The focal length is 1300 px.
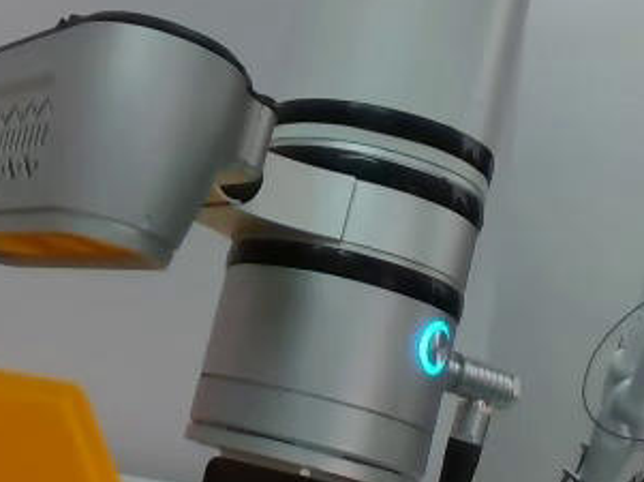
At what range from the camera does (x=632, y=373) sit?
6.559ft

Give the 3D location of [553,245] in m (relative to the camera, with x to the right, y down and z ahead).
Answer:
(0.405, 0.007, 2.361)

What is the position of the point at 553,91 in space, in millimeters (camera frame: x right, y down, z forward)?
(403, -264, 2349)

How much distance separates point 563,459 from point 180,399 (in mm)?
1597

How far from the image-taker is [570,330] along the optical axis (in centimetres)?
235.8

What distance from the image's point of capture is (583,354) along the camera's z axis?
2.35 meters

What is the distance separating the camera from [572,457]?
92.88 inches

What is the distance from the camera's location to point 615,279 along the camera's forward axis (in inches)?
92.00

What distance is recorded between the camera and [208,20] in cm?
86.0

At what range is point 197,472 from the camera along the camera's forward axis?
0.87 m

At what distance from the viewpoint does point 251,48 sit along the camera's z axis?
857mm

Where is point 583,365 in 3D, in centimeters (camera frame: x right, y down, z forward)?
(45.5, 21.9, 236.0)

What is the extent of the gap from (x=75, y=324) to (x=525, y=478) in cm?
162.0

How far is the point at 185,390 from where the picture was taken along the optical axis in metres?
0.87

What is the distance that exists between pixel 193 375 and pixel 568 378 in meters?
1.58
